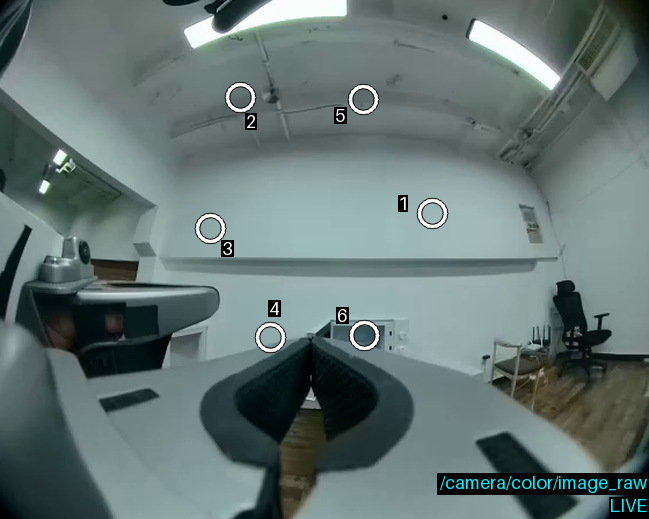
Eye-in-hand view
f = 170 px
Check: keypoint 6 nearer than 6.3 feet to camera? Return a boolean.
True
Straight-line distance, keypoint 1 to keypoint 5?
4.3 feet.
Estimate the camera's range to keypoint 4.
4.7 feet.
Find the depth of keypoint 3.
5.1 feet.
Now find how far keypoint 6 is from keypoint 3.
5.5 feet.
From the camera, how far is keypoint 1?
4.9 feet.
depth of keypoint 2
4.3 feet.
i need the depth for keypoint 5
4.4 feet.
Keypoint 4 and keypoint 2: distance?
8.0 feet.
